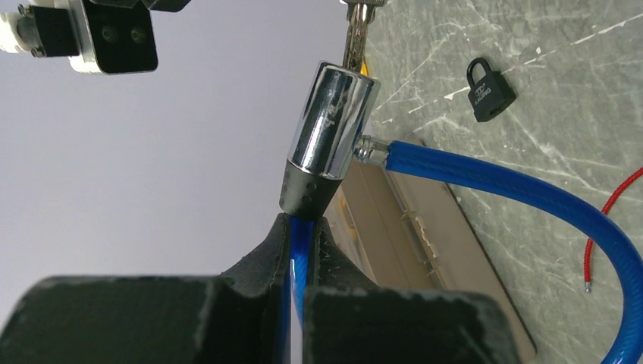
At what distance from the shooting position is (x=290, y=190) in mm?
128

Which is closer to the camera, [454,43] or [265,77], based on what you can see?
[454,43]

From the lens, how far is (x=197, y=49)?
27.53 inches

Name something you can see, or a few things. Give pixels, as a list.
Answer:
- blue cable (515, 186)

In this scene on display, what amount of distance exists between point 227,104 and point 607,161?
65.1 cm

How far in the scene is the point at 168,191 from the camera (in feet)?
2.23

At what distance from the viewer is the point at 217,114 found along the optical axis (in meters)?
0.71

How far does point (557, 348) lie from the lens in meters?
0.43

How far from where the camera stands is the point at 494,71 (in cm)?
44.6

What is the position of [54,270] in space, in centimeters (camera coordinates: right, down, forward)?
(-50.8, 16.5, 61.8)

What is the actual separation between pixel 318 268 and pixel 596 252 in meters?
0.43

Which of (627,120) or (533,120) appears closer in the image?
(627,120)

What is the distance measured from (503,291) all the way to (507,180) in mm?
450

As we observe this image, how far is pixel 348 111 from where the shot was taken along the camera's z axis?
4.58 inches

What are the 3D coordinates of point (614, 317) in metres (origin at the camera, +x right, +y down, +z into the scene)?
(0.329, 0.149, 0.363)

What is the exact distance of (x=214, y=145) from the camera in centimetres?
70.9

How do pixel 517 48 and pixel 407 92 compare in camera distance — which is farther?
pixel 407 92

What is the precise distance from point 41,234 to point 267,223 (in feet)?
1.40
